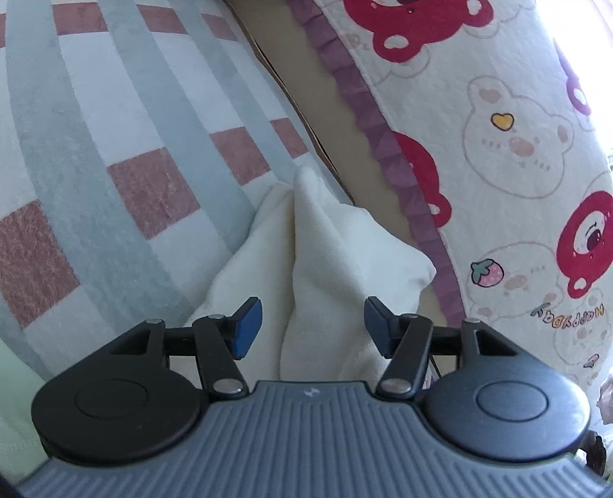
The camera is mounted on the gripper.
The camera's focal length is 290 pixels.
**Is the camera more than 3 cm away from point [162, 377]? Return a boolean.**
true

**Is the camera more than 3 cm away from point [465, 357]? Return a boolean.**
true

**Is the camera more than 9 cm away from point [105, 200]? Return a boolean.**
true

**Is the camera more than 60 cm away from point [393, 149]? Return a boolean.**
false

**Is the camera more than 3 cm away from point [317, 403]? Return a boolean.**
true

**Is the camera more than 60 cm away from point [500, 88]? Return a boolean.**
false

